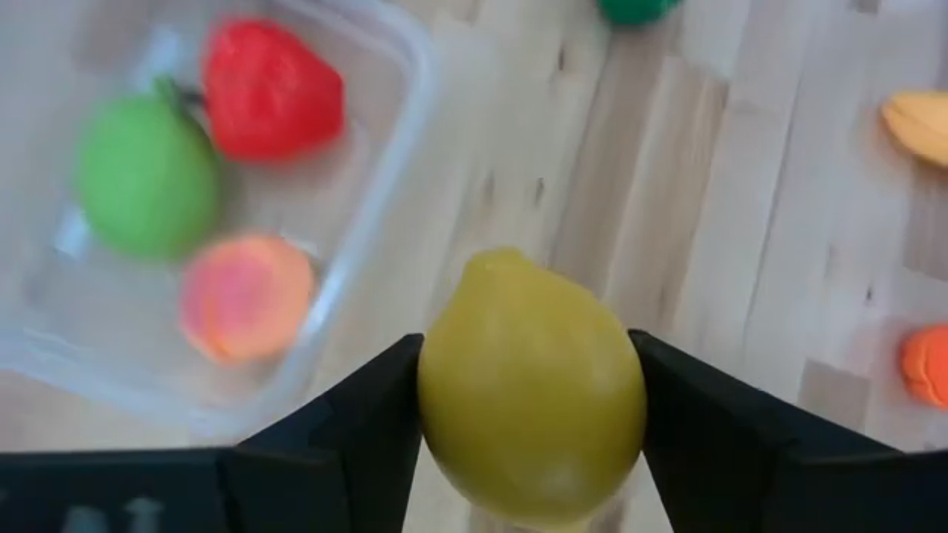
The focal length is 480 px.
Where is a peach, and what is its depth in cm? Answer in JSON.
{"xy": [246, 296], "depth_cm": 18.6}
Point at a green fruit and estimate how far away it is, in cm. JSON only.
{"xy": [145, 172], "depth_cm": 18.3}
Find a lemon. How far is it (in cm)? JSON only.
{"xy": [529, 388], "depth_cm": 7.9}
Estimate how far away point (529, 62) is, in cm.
26.6
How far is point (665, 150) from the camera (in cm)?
27.6
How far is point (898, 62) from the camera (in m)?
0.310
